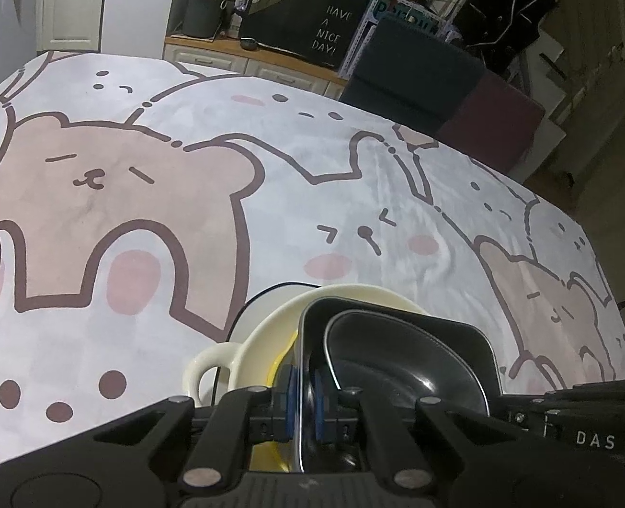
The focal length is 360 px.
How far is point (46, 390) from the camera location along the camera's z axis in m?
0.185

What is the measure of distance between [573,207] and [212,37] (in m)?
3.117

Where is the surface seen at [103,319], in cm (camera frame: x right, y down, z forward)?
(-15.7, 4.6, 23.3)

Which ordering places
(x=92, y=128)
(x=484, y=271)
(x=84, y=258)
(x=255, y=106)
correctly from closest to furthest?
(x=84, y=258) < (x=92, y=128) < (x=484, y=271) < (x=255, y=106)

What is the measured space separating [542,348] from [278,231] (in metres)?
0.364

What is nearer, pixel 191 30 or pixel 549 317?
pixel 549 317

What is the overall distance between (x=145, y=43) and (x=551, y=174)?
3234mm

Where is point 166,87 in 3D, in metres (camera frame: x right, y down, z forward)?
(-0.205, -0.243, 0.444)

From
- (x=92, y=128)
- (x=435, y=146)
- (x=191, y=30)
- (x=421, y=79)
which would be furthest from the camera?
(x=191, y=30)

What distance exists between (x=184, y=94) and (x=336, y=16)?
167.9 centimetres

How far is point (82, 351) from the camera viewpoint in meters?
0.213

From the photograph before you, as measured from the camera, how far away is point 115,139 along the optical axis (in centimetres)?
35.0

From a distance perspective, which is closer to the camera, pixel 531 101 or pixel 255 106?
pixel 255 106

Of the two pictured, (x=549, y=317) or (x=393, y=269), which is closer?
(x=393, y=269)

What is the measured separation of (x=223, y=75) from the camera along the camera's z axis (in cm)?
50.7

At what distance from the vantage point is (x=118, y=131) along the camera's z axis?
358mm

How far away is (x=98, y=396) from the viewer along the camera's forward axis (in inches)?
7.85

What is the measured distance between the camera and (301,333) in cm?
16.7

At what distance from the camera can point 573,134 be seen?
2.357 m

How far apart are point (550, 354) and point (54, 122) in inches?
27.59

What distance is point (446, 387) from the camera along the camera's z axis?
192mm

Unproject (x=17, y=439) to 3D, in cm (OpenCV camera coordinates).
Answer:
(-20.2, 11.9, 15.5)

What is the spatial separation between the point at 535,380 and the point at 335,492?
0.409 m
